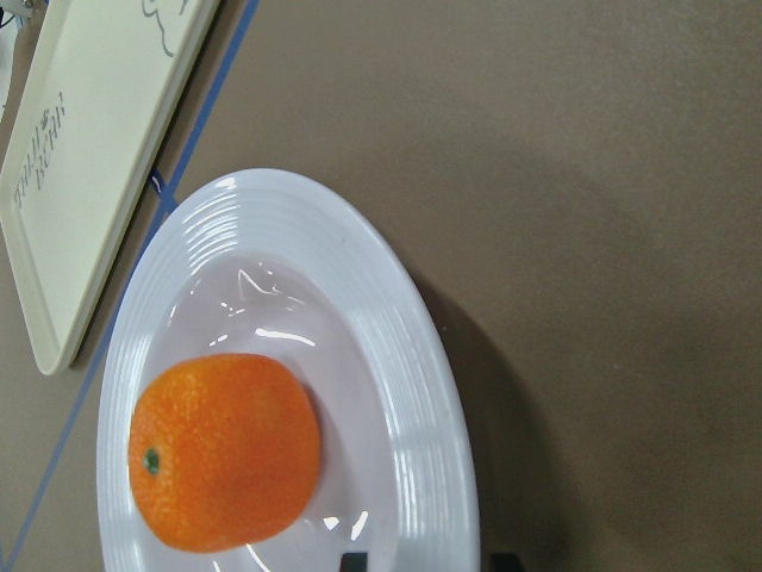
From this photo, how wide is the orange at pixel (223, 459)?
6.5 cm
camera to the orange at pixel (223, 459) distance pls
17.2 cm
